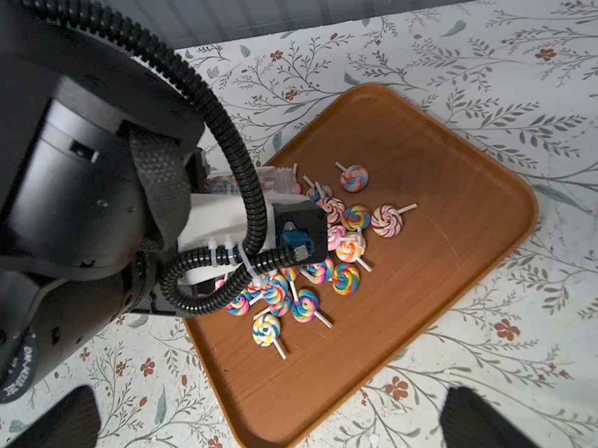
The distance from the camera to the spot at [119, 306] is 151mm.
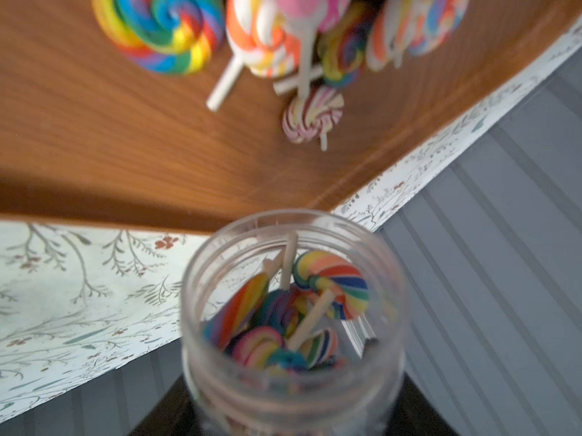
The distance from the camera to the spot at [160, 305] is 244mm.
